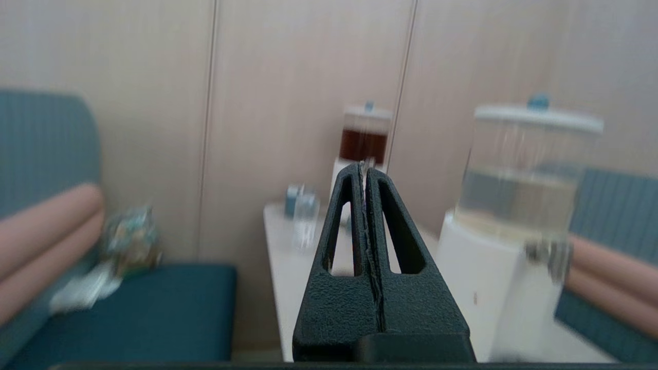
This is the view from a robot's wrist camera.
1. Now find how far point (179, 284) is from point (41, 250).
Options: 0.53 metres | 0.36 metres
0.53 metres
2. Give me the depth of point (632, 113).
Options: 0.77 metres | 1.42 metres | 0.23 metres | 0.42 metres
1.42 metres
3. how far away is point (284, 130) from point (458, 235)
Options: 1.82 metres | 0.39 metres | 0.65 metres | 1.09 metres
1.09 metres
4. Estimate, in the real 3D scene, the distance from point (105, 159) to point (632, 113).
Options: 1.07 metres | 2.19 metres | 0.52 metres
2.19 metres
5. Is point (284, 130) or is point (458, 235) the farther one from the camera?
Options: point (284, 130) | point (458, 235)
point (284, 130)
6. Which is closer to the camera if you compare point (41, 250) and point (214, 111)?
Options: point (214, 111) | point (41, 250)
point (41, 250)
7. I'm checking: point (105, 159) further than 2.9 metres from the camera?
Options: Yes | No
No
